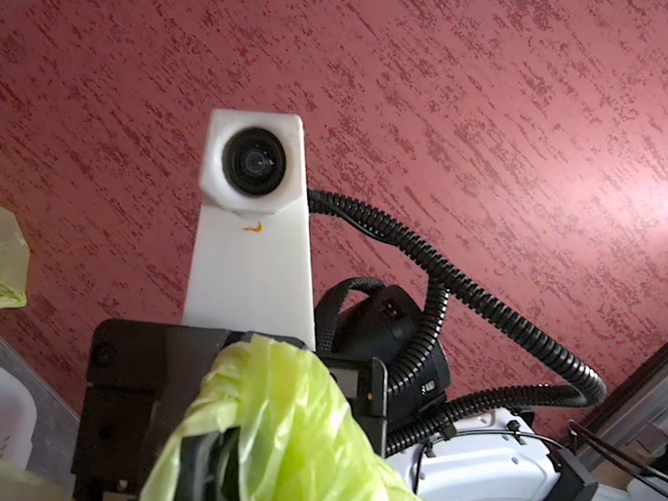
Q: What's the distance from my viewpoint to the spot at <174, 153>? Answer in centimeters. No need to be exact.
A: 72
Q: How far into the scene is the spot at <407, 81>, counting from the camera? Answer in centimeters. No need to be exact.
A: 73
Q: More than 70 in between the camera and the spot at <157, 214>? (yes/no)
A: no
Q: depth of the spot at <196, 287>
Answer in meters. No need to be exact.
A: 0.17
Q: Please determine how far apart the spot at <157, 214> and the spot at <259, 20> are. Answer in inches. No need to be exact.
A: 11
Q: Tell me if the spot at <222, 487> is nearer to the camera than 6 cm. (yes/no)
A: no
